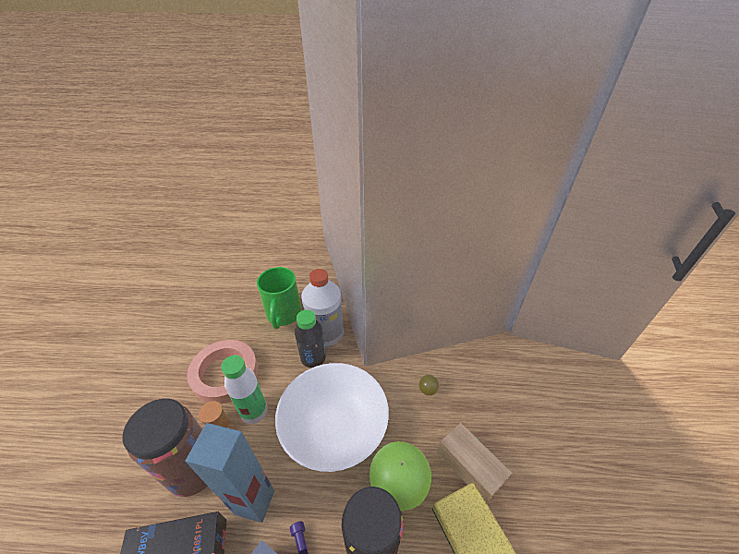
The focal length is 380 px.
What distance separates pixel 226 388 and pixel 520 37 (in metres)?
0.54

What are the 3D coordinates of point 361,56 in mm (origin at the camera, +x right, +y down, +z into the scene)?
(-7, -192, 332)

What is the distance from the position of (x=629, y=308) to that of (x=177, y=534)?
0.70 meters

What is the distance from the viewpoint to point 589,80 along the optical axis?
16.05 inches

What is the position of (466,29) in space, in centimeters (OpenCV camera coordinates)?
(8.7, -22.0, 33.9)

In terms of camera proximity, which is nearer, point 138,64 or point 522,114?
point 522,114

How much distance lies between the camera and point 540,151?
45.5cm

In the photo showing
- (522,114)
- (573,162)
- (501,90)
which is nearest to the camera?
(501,90)

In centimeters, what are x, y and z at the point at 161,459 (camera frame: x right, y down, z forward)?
(-24.1, 21.1, 44.0)

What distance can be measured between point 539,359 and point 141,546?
643mm

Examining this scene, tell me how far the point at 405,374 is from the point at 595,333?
13.09 inches

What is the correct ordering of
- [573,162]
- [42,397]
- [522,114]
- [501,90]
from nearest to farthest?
[501,90]
[522,114]
[573,162]
[42,397]

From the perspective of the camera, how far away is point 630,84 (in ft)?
1.33

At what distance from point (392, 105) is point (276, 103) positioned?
136.2 cm

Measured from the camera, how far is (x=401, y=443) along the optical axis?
20.31 inches

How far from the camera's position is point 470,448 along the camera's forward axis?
53.7 centimetres

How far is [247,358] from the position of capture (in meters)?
0.66

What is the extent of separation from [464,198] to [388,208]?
3.88 inches

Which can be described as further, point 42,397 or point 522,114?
point 42,397

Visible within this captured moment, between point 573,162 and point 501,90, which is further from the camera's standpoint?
point 573,162

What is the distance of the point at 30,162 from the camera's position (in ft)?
3.96

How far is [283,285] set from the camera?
75.9 centimetres

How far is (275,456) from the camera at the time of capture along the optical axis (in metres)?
0.57
